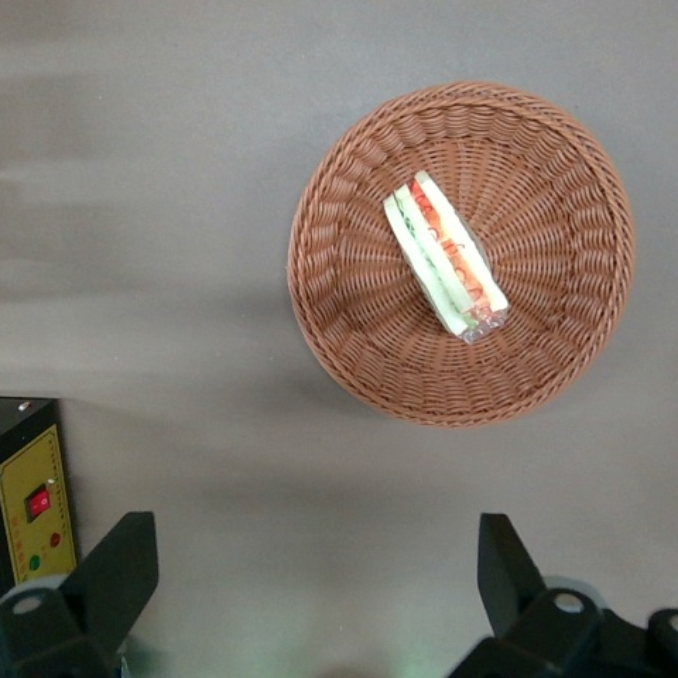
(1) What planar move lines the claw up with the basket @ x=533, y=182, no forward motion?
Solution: right: 16.6 centimetres, then up: 14.2 centimetres
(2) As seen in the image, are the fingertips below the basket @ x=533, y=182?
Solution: yes
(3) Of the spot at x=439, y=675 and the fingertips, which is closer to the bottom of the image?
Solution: the spot at x=439, y=675
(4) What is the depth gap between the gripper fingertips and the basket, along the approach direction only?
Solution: 35.0 centimetres
